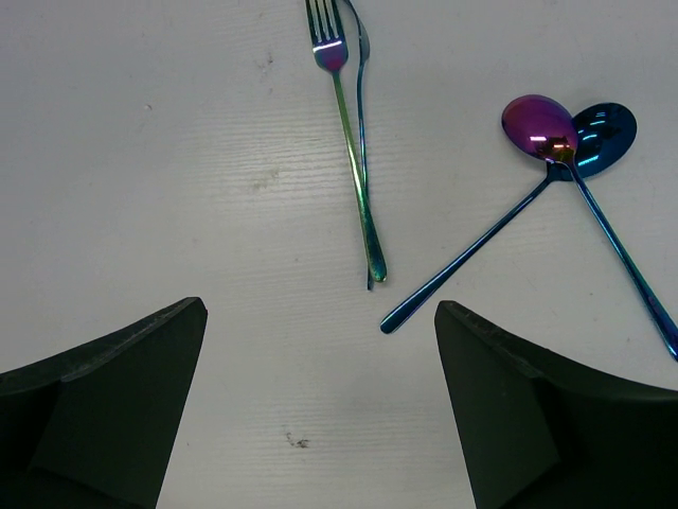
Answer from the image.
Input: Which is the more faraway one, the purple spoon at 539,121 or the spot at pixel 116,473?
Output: The purple spoon at 539,121
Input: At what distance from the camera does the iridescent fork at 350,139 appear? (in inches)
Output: 11.4 in
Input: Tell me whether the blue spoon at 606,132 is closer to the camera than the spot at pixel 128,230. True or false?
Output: True
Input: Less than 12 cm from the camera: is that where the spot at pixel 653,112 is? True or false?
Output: False
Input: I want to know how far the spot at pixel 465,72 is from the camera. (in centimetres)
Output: 28.4 cm
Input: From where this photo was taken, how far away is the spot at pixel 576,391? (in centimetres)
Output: 6.7 cm
